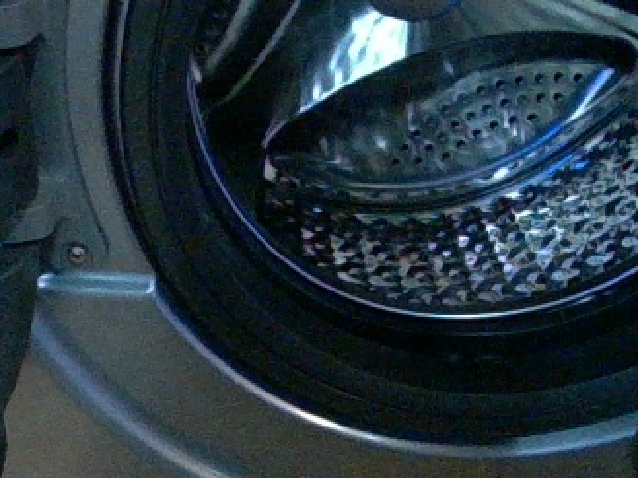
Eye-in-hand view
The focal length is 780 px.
The camera sees the surface at (168, 109) at a depth of 338 mm.
The surface at (255, 37) is at a depth of 754 mm.
The surface at (576, 469) lies at a distance from the surface at (183, 311) of about 243 mm.
